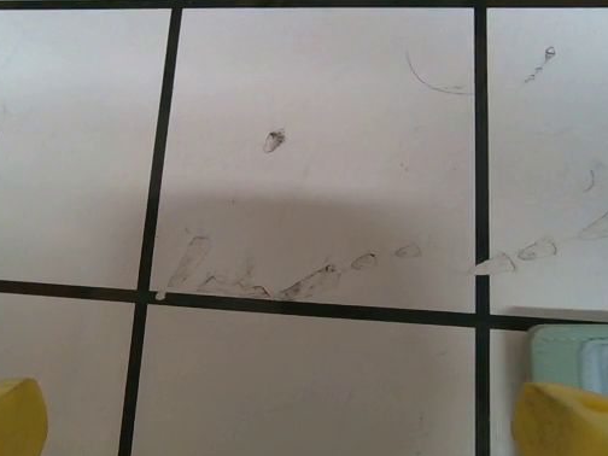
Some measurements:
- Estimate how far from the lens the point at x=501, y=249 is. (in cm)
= 14.1
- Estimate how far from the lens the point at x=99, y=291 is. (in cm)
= 14.3
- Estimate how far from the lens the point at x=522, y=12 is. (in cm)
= 15.4
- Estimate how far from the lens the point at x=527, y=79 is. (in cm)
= 15.0
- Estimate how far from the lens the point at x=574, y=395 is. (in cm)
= 8.6
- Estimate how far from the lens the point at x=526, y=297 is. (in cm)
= 13.8
